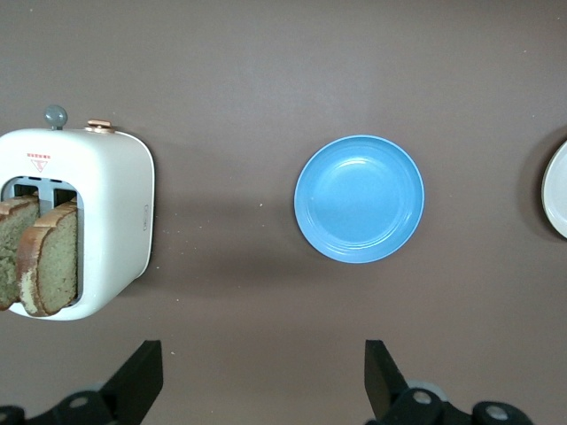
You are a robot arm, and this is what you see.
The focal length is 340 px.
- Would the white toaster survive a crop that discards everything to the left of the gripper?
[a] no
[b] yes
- a
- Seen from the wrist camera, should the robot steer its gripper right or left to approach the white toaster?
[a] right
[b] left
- b
